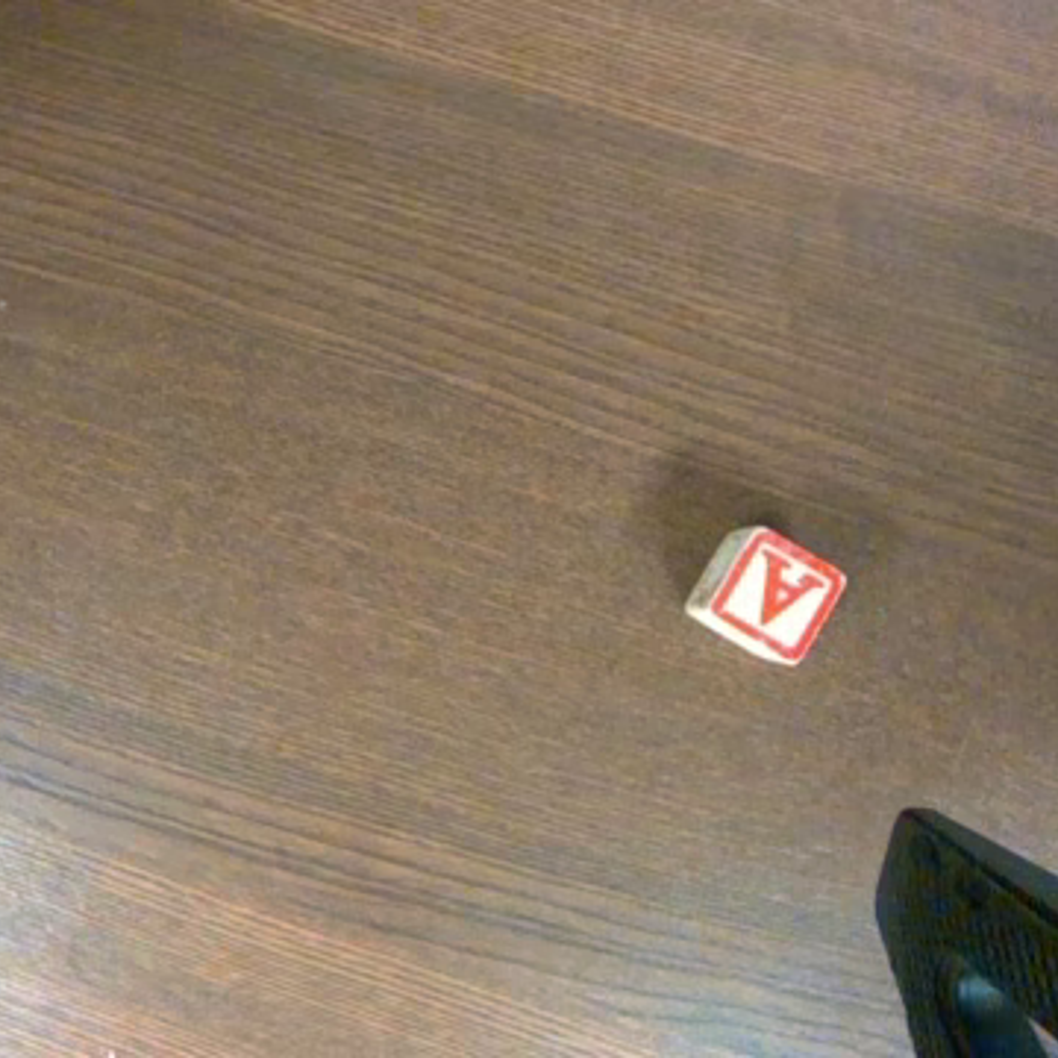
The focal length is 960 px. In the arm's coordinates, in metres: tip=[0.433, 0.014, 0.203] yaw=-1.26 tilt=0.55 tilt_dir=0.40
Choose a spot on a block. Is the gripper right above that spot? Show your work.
Block: pixel (765, 592)
Spot straight below the gripper: (453, 696)
Gap right in the image ≈ 0.089 m
Gap up in the image ≈ 0.033 m
Image right, in the arm's axes = (cos(yaw), sin(yaw)) = (cos(-1.26), sin(-1.26)) = (0.306, -0.952)
Image up, in the arm's axes = (-sin(yaw), cos(yaw)) = (0.952, 0.306)
Move = gap right · image right + gap up · image up = 0.089 · (0.306, -0.952) + 0.033 · (0.952, 0.306) = (0.059, -0.075) m
New position = tip + move = (0.433, 0.014) + (0.059, -0.075) = (0.492, -0.061) m
Distance to move = √(0.059² + (-0.075)²) = 0.095 m
Lined up (within 0.02 m)? 0.095 ≥ 0.02, so no
